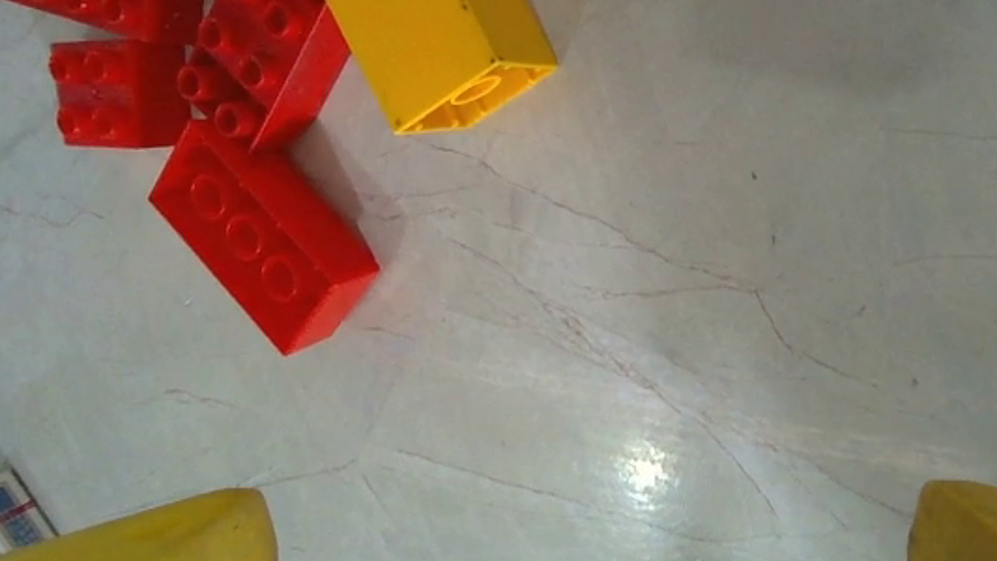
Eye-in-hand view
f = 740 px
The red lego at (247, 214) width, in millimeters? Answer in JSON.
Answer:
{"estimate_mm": 37}
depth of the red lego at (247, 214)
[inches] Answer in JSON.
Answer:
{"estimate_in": 7.9}
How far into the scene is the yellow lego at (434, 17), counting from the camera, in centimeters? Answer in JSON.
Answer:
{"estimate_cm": 15.6}
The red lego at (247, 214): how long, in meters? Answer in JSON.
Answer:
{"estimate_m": 0.067}
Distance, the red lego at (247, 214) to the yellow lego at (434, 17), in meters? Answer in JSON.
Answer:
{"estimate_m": 0.085}
